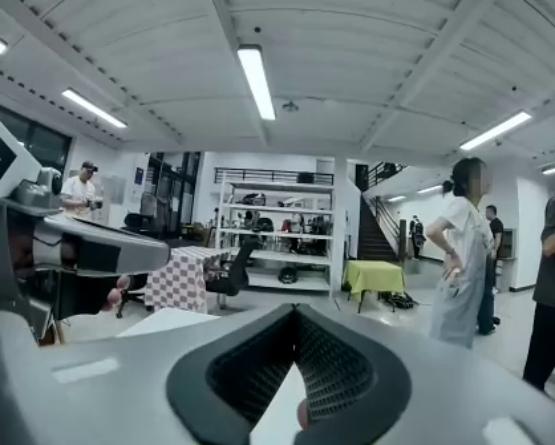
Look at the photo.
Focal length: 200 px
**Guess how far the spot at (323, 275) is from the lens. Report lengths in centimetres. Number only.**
387

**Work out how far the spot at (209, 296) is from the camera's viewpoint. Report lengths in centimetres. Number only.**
290

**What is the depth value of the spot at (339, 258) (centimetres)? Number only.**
358

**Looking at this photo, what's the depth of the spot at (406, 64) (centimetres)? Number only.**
155

